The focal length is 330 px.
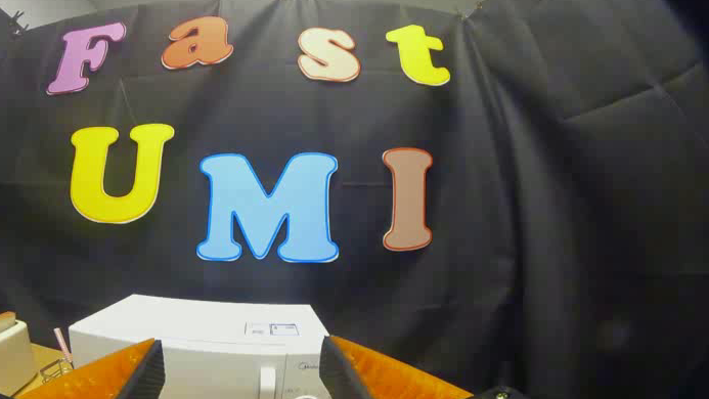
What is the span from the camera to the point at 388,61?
3.119ft

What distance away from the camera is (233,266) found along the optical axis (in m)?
0.742

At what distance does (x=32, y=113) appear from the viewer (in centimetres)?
66.1

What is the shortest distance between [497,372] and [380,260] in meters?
0.538

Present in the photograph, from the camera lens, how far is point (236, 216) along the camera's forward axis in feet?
2.506

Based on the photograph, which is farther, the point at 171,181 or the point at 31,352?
the point at 171,181

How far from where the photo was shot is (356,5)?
3.287 ft

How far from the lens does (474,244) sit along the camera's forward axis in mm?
859

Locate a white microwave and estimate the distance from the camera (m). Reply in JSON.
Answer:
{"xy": [217, 383], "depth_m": 0.349}

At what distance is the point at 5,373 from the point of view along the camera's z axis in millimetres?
269

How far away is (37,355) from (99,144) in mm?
703

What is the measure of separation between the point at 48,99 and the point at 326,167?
0.925m

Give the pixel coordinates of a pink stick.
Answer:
(59, 352)

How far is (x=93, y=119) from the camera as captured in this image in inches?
28.65

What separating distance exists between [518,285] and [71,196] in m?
1.266

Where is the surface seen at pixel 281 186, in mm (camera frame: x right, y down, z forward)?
(-174, -36, 796)

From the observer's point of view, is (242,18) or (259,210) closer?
(259,210)

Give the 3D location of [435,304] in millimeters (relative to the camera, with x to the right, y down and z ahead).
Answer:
(226, 300, 821)
